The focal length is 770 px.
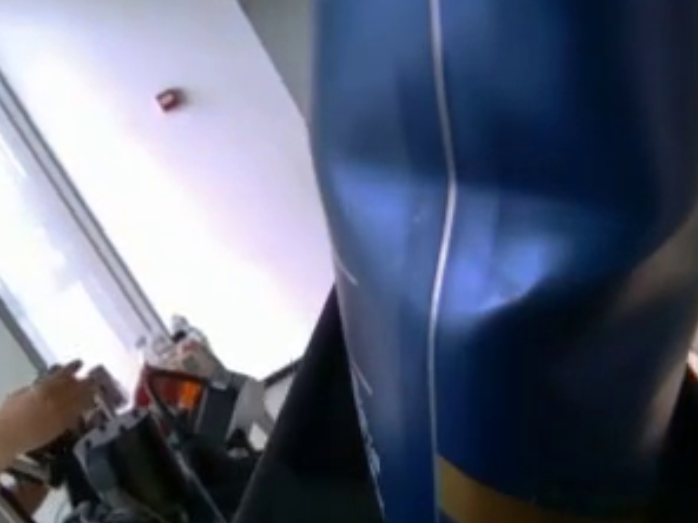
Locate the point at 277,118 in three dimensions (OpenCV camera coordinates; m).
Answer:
(-0.354, -0.692, 3.781)

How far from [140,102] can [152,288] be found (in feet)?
2.993

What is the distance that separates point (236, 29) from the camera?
3748mm

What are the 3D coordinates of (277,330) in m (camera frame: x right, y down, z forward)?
(-0.375, 0.363, 3.985)

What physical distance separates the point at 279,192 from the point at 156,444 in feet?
11.003

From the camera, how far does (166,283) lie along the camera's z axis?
154.28 inches

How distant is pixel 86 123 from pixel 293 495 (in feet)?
13.013

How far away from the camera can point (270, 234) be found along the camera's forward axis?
3907mm

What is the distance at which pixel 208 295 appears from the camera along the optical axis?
3.943 metres

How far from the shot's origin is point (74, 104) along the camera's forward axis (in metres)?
3.763

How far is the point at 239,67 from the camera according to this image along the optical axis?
12.392 feet

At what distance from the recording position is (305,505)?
75mm

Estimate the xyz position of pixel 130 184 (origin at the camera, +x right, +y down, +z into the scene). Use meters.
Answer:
(-1.064, -0.370, 3.835)

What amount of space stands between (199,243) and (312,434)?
3.893 meters

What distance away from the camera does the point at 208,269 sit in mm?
3926

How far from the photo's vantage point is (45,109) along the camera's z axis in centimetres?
375.4
